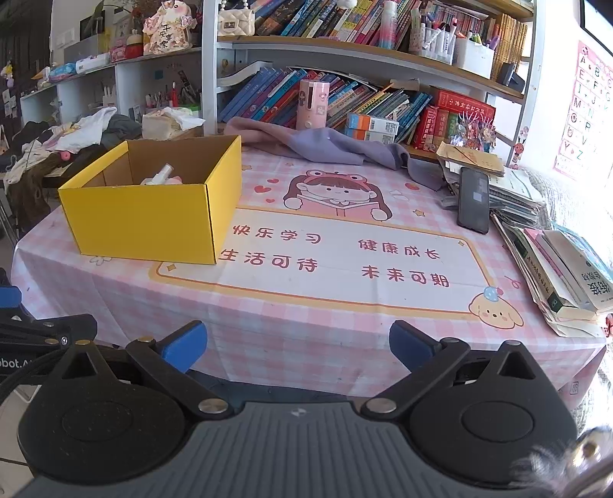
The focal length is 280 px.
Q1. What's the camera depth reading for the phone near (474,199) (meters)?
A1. 0.527 m

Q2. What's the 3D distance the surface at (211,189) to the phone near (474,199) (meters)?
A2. 0.531 m

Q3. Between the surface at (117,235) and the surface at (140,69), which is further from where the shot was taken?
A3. the surface at (140,69)

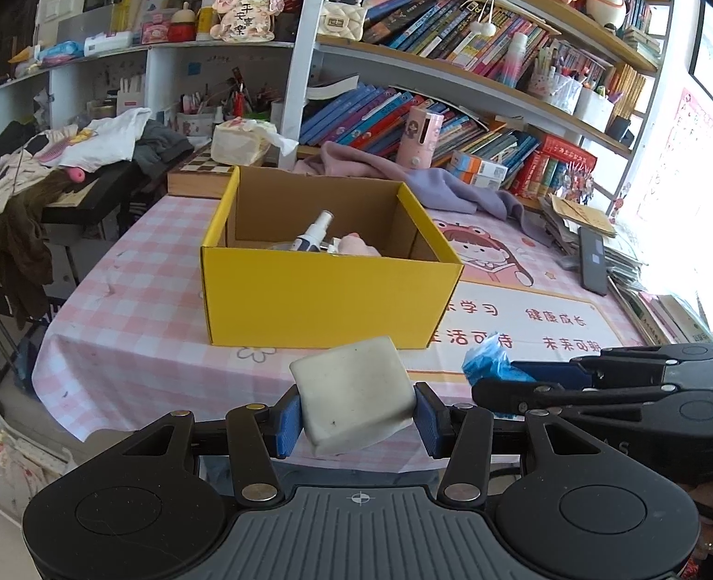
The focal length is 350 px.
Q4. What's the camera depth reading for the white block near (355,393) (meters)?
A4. 0.135 m

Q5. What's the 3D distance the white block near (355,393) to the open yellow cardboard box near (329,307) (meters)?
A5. 0.190 m

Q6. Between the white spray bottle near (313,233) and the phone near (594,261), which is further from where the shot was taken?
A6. the phone

